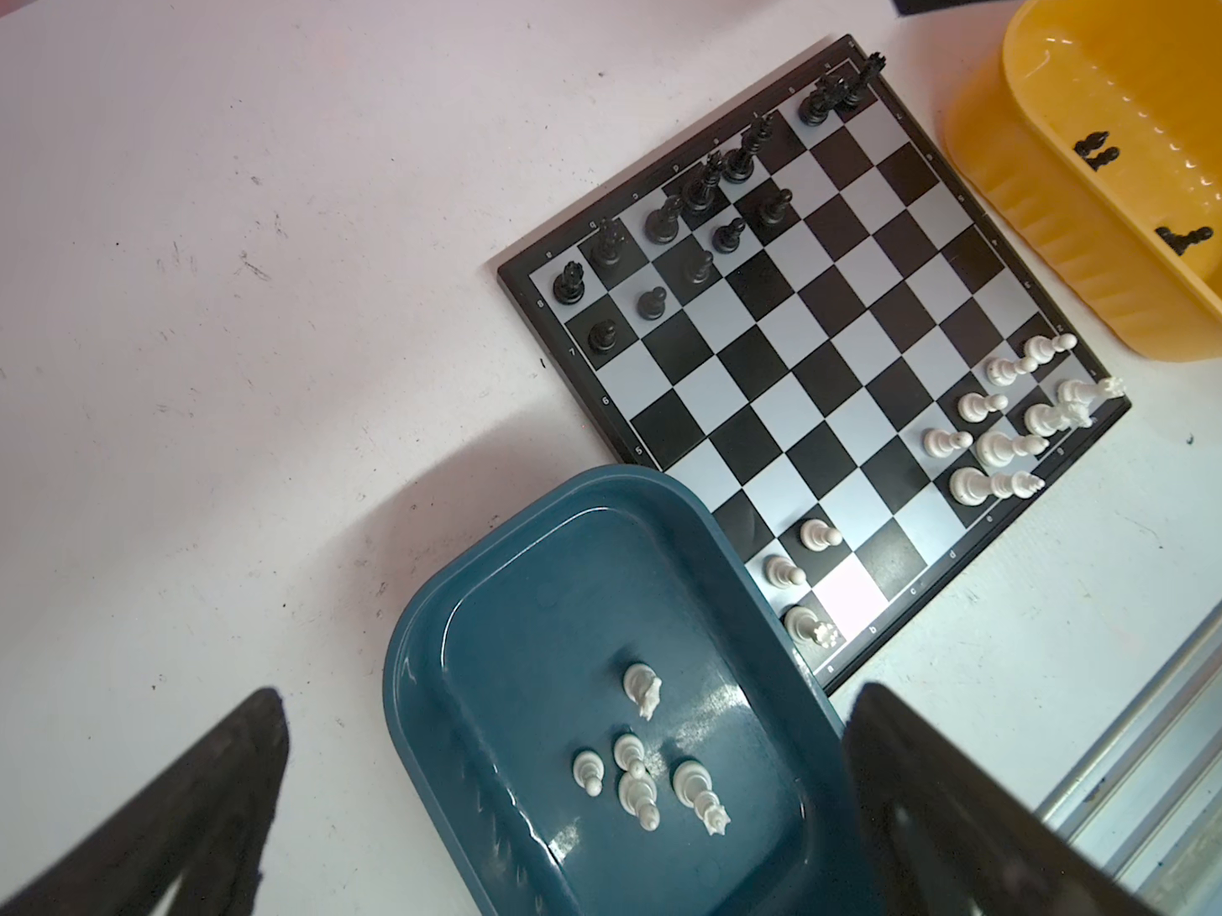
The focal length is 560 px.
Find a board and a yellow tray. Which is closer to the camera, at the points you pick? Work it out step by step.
Board: at (778, 393), depth ~ 32.6 cm
Yellow tray: at (1137, 57), depth ~ 38.3 cm
Depths: 32.6 < 38.3
Answer: board
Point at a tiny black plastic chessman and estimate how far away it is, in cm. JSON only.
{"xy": [571, 280], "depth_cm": 30.6}
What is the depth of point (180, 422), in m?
0.309
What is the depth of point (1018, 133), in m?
0.329
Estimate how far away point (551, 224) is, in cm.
34.8
